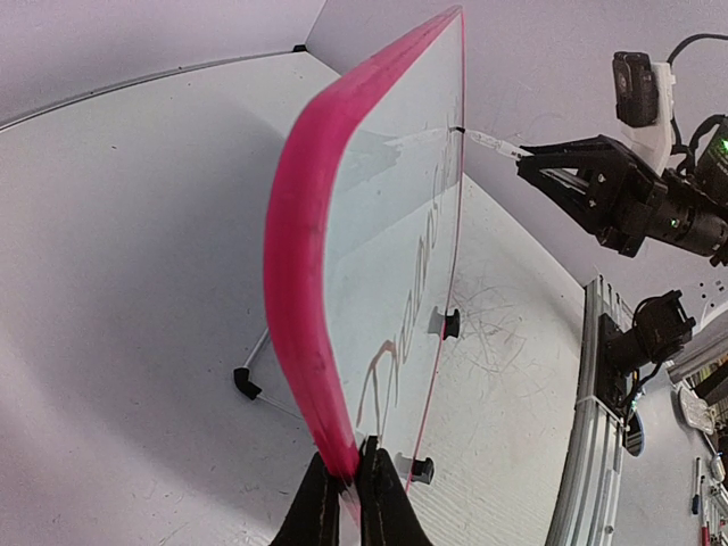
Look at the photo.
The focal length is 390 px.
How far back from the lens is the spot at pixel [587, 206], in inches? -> 10.2 in.
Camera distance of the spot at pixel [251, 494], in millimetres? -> 225 mm.
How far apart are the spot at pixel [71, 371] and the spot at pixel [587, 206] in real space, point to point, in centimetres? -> 39.5 cm.
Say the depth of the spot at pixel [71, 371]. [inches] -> 8.3 in.
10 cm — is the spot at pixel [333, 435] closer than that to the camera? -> Yes.
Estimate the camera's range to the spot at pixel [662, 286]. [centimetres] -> 58.1 cm.
